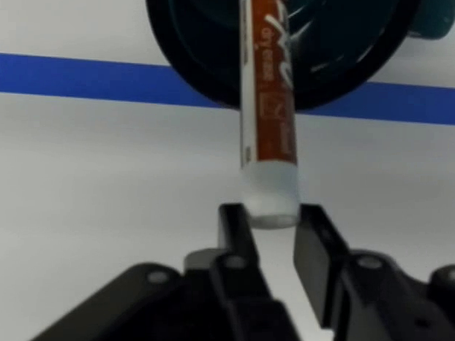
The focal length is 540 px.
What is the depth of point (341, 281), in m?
0.13
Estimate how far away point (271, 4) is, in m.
0.20
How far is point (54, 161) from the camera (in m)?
0.34
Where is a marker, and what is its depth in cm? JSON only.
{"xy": [267, 96], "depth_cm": 18.4}
